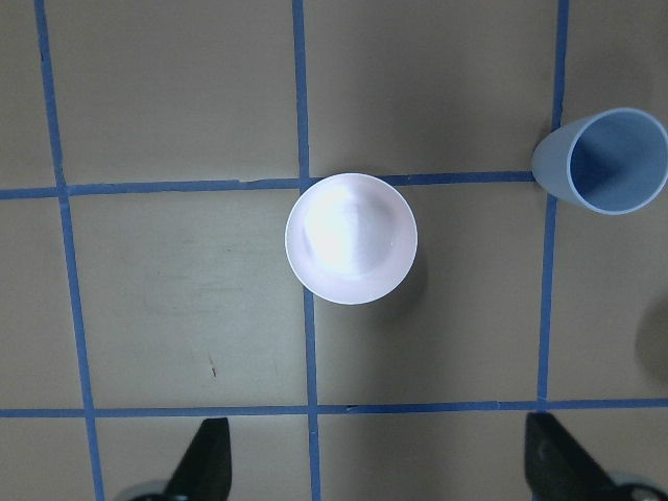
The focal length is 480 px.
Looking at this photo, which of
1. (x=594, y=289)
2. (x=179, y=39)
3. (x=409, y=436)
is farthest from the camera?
(x=409, y=436)

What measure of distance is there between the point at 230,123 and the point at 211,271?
147 mm

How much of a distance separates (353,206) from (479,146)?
0.13 metres

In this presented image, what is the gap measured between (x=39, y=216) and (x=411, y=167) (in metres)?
0.37

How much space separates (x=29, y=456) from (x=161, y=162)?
358mm

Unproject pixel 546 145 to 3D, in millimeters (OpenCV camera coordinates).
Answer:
(183, -93, 422)

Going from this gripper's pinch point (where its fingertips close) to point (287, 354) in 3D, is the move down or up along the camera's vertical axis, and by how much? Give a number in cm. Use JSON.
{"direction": "down", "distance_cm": 4.8}

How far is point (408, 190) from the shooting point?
1.539ft

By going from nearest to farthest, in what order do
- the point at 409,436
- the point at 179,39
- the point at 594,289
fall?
1. the point at 179,39
2. the point at 594,289
3. the point at 409,436

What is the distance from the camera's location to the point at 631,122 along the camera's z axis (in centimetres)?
36.9

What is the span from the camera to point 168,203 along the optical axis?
0.48m

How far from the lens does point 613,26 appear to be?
0.44 metres

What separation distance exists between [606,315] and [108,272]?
0.51m

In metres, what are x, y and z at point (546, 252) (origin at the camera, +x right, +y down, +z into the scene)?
(0.207, 0.000, 0.478)

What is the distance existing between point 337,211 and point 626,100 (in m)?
0.29

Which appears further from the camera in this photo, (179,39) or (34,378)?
(34,378)

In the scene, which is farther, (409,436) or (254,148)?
(409,436)

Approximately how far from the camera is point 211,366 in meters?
0.51

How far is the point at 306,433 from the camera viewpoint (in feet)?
1.69

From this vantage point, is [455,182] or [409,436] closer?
[455,182]

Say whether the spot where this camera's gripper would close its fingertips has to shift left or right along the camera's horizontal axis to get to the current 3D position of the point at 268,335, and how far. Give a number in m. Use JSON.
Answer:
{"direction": "left", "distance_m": 0.082}

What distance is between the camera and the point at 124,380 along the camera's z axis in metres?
0.51

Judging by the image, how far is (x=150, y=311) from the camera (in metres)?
0.50

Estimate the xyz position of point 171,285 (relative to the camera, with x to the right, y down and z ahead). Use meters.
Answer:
(-0.167, 0.033, 0.491)

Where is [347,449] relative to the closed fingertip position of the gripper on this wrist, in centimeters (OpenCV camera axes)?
(-0.1, 15.4, 35.8)

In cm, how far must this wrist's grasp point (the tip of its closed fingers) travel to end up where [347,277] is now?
32.1

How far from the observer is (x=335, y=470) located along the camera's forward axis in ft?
1.72
